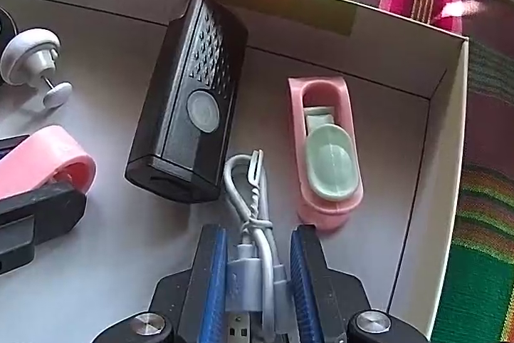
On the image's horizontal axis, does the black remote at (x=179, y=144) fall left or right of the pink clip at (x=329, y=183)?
left
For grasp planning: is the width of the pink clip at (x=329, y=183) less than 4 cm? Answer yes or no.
Yes.
